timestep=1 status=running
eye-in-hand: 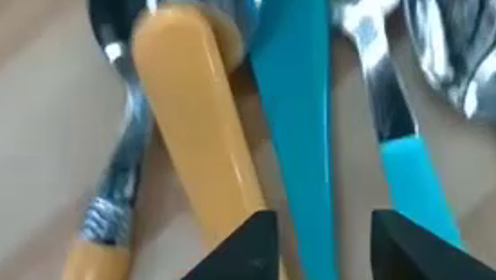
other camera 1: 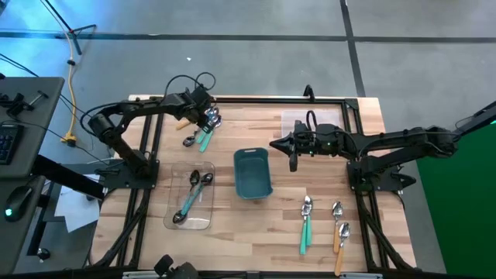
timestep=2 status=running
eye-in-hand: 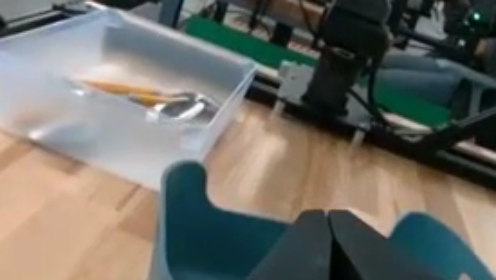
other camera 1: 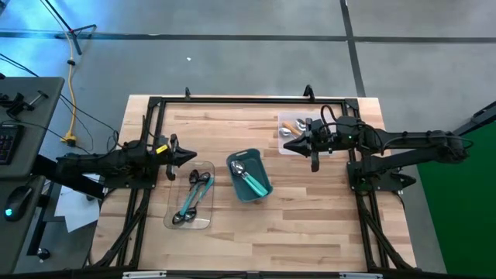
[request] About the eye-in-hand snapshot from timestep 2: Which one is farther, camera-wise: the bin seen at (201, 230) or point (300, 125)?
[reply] point (300, 125)
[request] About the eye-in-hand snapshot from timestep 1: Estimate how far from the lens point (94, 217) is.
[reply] approximately 13.9 centimetres
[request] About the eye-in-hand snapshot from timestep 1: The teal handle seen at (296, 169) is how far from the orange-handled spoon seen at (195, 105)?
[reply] approximately 2.6 centimetres
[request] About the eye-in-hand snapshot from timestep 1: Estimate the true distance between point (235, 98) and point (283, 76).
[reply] approximately 1.3 centimetres
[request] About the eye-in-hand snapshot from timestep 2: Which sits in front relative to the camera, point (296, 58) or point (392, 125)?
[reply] point (392, 125)
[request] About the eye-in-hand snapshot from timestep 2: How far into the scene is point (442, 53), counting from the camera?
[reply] approximately 186.2 centimetres
